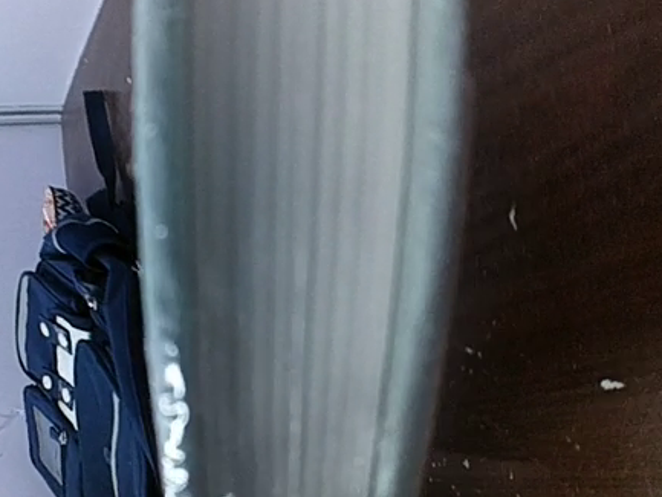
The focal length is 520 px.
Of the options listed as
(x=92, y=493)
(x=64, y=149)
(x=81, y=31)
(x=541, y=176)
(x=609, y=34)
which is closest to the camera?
(x=609, y=34)

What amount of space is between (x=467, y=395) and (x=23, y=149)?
2.911 feet

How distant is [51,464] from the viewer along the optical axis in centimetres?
49.6

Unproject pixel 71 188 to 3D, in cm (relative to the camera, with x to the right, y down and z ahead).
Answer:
(-41.3, -10.1, 75.6)

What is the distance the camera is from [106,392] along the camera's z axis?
330 mm

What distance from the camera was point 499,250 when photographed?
7.45 inches

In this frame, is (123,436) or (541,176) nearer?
(541,176)

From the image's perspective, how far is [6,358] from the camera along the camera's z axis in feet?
2.255

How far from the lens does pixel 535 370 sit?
0.585 feet

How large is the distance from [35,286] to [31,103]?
0.495m

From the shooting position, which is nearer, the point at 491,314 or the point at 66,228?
the point at 491,314

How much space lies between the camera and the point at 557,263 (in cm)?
17.1

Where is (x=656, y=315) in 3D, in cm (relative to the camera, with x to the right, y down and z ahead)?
(10.4, 1.9, 14.2)

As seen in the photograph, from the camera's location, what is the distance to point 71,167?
75.3 centimetres

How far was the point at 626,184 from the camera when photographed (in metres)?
0.149

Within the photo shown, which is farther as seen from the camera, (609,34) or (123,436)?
(123,436)

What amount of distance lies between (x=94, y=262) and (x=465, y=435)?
30.6cm

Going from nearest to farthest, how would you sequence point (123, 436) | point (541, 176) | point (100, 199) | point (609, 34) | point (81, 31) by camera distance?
point (609, 34), point (541, 176), point (123, 436), point (100, 199), point (81, 31)

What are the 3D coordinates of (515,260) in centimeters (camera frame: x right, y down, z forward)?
(6.8, 0.4, 18.4)

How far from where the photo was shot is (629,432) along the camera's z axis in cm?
14.9

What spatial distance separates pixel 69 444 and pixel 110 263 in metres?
0.218

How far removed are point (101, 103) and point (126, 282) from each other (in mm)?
320

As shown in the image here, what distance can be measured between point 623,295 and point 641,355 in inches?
0.80
